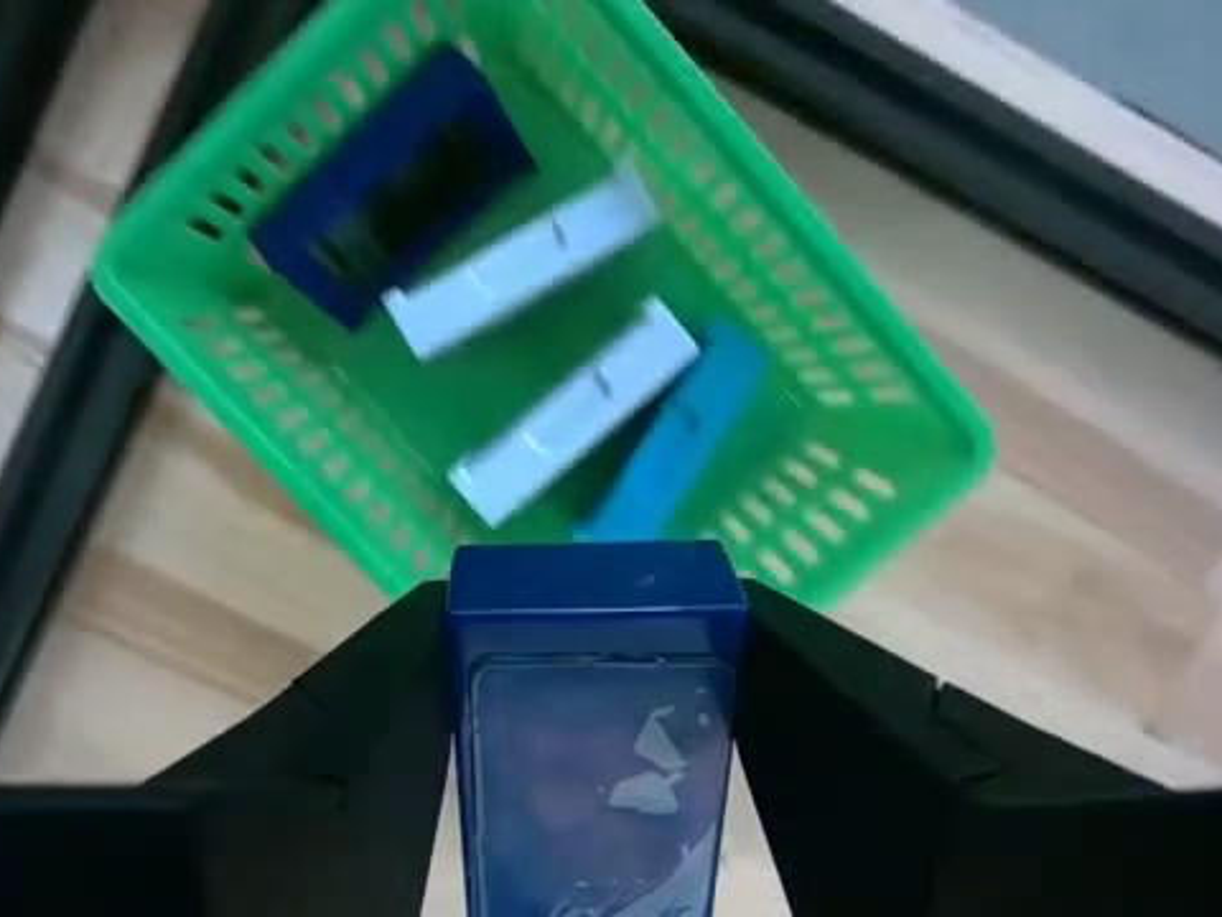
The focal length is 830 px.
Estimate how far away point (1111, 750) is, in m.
0.230
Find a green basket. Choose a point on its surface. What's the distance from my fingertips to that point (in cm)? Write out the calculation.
Where the fingertips would meet: at (595, 610), depth ≈ 11.0 cm
Green basket: at (207, 332), depth ≈ 17.5 cm
Ahead = object depth - fingertip depth = 17.5 - 11.0 = 6.5 cm
Right of the fingertips ≈ -7.6 cm
Down from the fingertips ≈ -4.7 cm
Total distance = √(ahead² + right² + down²) = √(6.5² + (-7.6)² + (-4.7)²) = 11.0 cm
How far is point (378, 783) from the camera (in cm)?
6.5
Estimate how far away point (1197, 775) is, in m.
0.231
